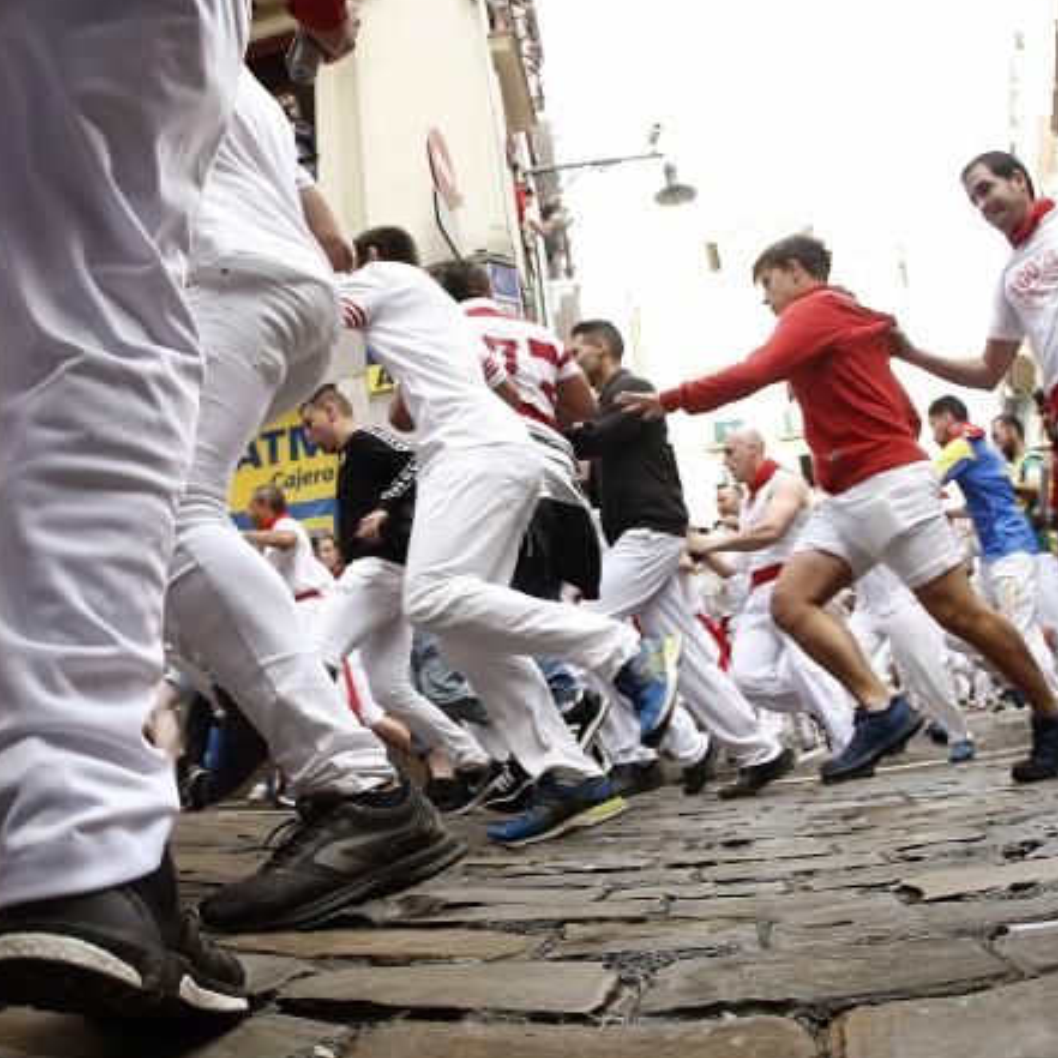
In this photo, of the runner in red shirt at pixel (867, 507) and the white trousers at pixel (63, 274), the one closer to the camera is the white trousers.
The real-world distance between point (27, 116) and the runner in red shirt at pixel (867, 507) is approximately 3.04 m.
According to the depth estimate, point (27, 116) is 1.33 m from the camera.
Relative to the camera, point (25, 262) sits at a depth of 1.35 m.
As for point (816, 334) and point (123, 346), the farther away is point (816, 334).
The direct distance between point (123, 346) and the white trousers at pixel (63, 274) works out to 0.08 m.
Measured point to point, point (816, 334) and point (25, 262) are 3.05 m apart.
